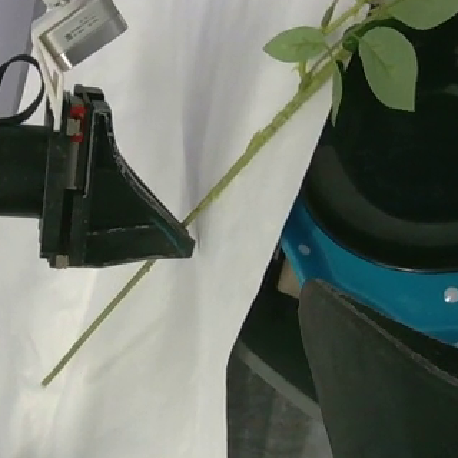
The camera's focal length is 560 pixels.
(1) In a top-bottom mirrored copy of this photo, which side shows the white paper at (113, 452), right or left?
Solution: left
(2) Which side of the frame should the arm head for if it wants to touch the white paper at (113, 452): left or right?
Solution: left
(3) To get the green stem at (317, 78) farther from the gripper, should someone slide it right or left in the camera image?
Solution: right
